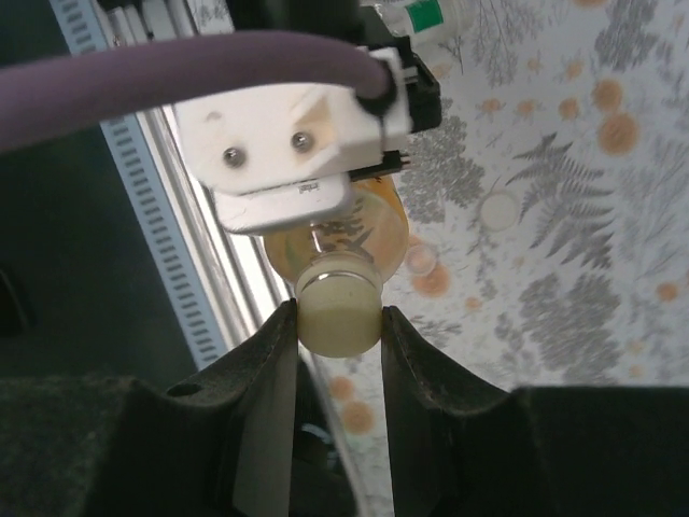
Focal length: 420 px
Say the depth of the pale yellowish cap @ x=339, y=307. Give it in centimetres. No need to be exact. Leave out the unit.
14
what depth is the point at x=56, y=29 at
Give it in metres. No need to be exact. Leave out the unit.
0.44
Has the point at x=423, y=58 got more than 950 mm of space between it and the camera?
No
